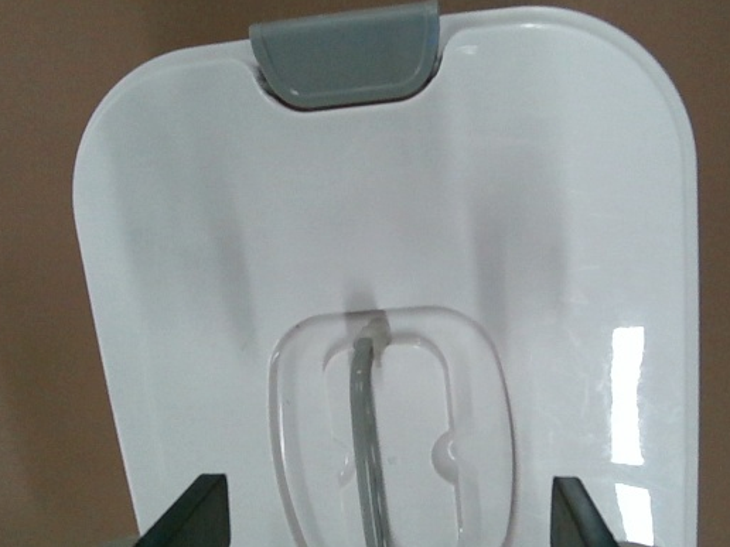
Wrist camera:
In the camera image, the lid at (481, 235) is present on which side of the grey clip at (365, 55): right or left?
right
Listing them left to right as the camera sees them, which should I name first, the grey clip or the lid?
the grey clip
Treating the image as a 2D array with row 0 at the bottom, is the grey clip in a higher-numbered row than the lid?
yes
